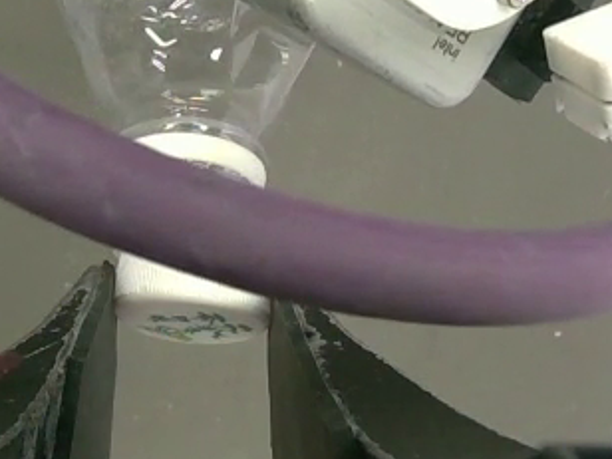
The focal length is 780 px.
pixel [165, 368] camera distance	0.09m
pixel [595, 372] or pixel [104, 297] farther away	Pixel [595, 372]
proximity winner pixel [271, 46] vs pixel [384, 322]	Pixel [271, 46]
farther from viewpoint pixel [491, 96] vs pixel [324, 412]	Pixel [491, 96]
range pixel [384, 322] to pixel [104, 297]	0.48m
